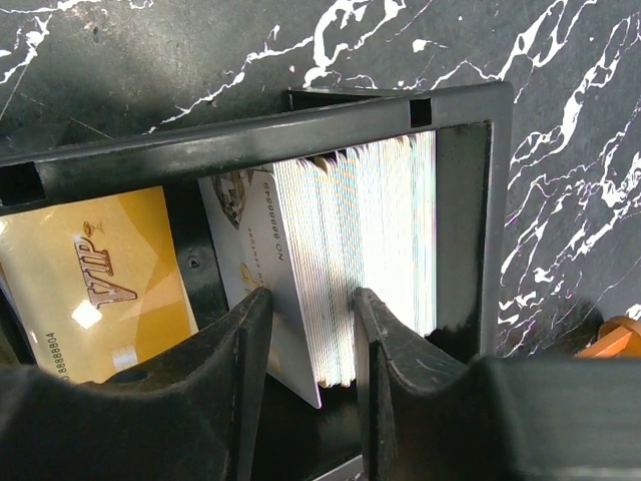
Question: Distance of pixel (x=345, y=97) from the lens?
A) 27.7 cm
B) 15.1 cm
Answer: B

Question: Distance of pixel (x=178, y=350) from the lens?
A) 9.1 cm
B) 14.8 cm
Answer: A

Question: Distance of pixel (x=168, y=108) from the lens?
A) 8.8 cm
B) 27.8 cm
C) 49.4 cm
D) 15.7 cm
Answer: D

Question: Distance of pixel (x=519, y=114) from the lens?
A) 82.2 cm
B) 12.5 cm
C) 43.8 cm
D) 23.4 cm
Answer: D

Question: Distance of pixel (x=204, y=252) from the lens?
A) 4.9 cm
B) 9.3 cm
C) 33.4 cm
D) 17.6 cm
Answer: D

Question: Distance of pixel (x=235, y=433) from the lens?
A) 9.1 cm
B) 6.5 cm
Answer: A

